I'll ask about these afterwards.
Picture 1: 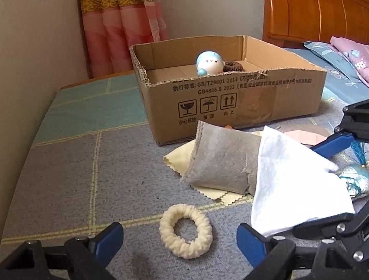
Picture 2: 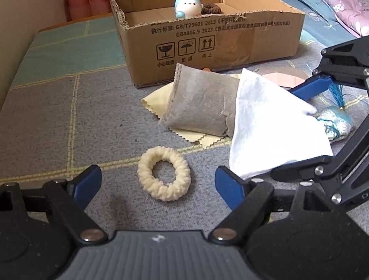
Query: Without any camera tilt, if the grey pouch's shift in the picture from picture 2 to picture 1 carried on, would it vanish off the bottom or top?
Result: bottom
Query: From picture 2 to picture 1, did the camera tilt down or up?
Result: up
